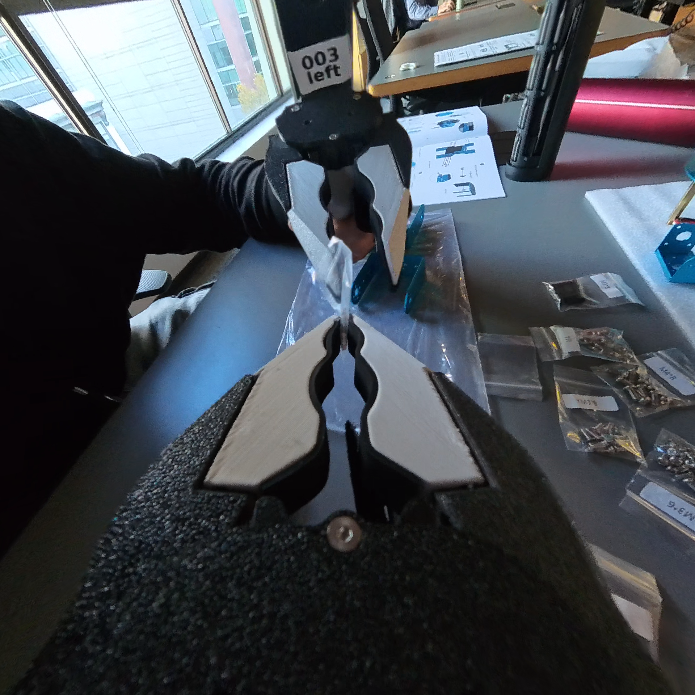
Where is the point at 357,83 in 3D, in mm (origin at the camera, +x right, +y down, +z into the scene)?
(86, -2199, 2429)

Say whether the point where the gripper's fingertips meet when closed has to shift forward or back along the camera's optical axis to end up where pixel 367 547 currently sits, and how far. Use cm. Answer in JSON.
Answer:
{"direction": "back", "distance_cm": 10.3}

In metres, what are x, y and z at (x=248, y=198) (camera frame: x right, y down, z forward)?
(-0.124, -0.185, 0.364)

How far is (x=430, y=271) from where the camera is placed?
0.30 metres

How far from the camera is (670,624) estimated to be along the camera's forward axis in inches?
4.96

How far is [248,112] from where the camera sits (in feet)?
9.27

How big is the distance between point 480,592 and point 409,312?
0.793ft

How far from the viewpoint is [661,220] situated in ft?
0.93

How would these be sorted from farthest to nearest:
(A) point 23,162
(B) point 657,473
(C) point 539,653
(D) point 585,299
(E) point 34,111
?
(E) point 34,111
(A) point 23,162
(D) point 585,299
(B) point 657,473
(C) point 539,653

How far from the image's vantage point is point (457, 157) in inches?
18.16

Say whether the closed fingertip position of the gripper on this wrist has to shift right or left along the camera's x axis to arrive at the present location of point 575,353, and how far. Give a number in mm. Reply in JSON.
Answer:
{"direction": "right", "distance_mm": 160}

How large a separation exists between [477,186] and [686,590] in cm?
42.4

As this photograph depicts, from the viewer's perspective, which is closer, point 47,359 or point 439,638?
point 439,638

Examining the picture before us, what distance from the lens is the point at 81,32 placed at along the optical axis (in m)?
1.50

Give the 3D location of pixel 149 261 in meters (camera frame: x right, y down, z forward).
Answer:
(-1.098, -0.476, 1.616)

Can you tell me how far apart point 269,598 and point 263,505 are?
0.66 inches

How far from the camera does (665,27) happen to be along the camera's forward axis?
72.2 cm

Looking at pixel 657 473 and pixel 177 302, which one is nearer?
pixel 657 473

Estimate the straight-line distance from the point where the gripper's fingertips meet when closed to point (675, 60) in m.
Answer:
0.67

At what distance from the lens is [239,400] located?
0.278 ft

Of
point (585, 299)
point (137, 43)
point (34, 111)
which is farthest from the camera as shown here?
point (137, 43)

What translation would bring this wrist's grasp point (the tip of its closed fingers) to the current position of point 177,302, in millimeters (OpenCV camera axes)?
(-341, -76, 435)

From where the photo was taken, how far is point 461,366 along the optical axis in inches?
8.90

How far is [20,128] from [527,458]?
0.49m

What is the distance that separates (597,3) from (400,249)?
344 millimetres

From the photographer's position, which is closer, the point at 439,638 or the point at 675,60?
the point at 439,638

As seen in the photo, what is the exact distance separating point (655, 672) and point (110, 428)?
32.8 cm
